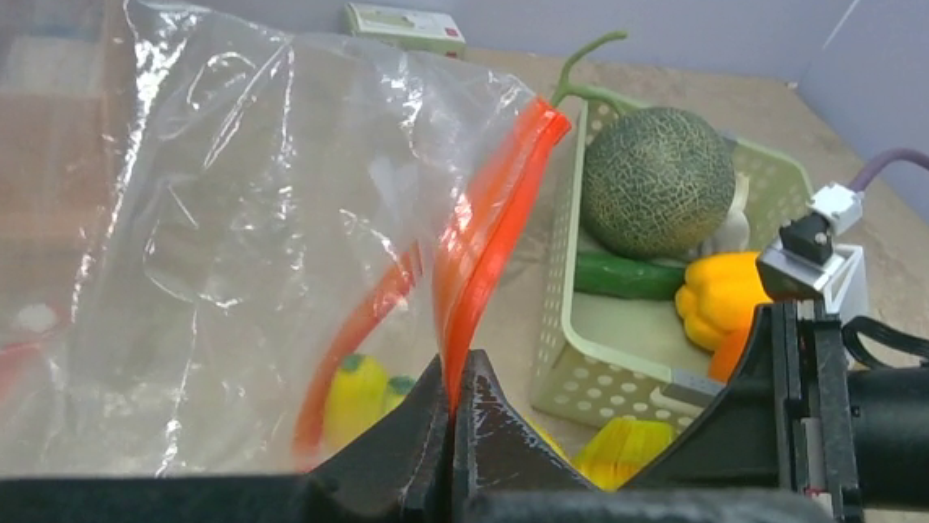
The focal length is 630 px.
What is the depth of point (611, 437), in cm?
30.5
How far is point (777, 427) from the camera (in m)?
0.248
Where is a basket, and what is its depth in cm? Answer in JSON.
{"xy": [614, 358], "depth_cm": 33.4}
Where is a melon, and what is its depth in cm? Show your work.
Pixel: (658, 182)
Edge pixels: (658, 108), (658, 255)
Size in the image = 255 - 108 = 147 px
Physical size: about 10.8 cm
Distance from the camera = focal length * physical size / size in the image = 630 * 10.8 / 147 = 46.3 cm
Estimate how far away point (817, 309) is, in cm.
26.5
